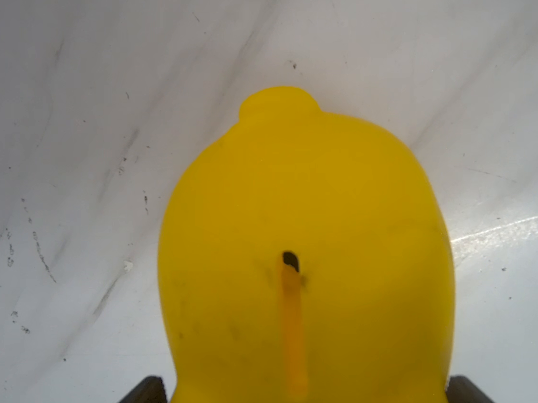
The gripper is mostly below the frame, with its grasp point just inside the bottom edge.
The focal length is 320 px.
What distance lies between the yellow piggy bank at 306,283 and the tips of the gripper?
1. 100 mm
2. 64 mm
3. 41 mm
3
